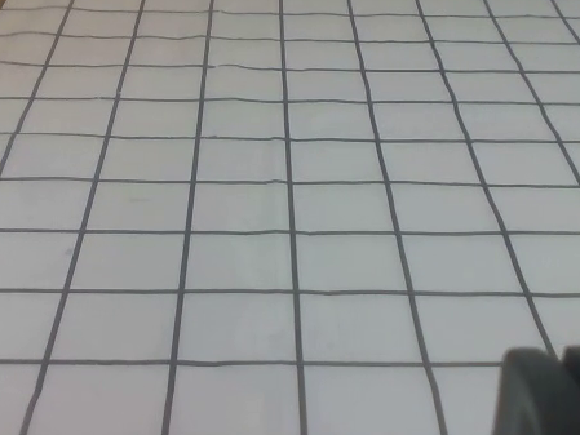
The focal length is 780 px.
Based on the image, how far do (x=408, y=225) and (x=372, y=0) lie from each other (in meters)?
0.253

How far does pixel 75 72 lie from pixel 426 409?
30.2 cm

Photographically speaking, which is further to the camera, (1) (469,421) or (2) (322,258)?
(2) (322,258)

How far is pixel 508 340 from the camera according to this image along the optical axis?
0.307 meters

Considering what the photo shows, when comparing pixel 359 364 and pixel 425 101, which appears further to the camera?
pixel 425 101

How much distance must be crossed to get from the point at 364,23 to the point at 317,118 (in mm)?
126

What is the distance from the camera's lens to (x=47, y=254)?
0.337m

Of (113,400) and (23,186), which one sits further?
(23,186)

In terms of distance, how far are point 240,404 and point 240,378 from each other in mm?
12

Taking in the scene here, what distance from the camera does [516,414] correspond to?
0.322ft

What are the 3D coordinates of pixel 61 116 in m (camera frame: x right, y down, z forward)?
(-0.125, -0.055, 0.428)

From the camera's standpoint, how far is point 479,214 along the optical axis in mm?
370

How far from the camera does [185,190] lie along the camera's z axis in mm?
378

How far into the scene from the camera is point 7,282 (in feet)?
1.060

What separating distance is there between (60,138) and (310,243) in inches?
6.03

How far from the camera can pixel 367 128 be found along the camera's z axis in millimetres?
428

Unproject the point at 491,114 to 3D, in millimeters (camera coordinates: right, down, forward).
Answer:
(111, -57, 443)

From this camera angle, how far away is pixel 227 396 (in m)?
0.279

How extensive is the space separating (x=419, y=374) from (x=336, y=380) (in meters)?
0.031

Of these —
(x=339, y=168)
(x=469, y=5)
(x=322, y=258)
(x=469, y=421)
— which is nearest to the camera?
(x=469, y=421)

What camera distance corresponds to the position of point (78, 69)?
1.549 feet

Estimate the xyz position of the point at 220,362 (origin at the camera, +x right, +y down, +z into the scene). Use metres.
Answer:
(-0.026, 0.055, 0.292)

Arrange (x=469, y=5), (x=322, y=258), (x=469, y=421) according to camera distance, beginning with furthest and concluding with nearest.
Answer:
1. (x=469, y=5)
2. (x=322, y=258)
3. (x=469, y=421)
